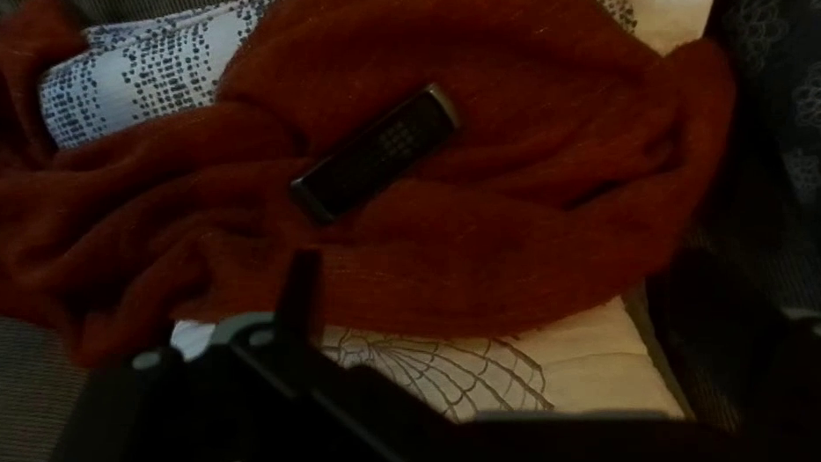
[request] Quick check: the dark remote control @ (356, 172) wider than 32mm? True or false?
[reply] true
